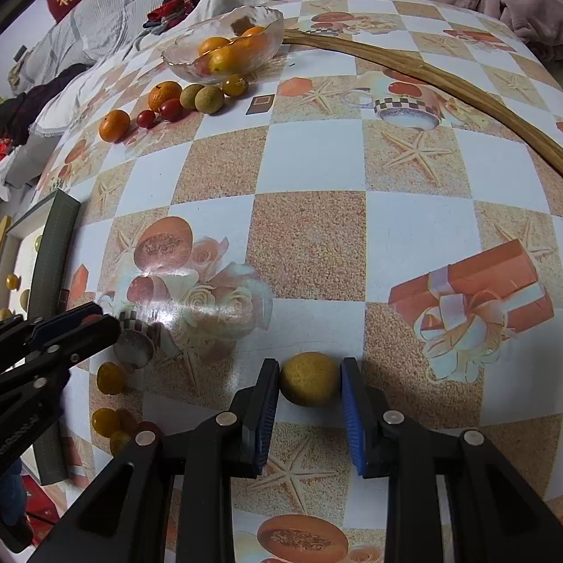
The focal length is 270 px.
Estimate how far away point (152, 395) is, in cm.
14.2
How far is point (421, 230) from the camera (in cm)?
13.4
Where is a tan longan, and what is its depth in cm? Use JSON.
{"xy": [309, 378], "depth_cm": 10.4}
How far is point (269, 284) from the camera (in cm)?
14.2
